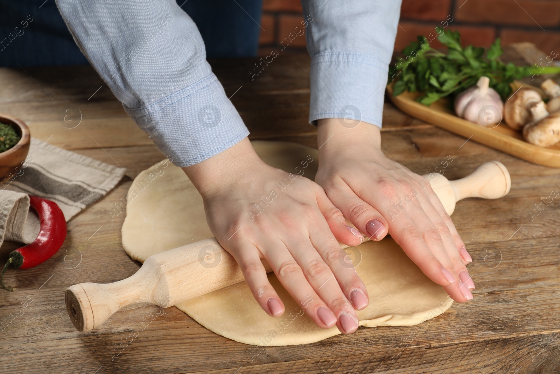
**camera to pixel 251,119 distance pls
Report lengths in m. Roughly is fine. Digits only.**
0.74

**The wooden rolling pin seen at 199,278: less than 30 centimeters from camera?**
No

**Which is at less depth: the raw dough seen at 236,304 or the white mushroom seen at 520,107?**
raw dough

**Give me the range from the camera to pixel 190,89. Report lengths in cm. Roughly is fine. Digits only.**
51

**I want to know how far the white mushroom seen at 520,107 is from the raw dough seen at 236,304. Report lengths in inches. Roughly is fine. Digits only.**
15

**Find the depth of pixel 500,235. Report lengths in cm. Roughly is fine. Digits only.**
58

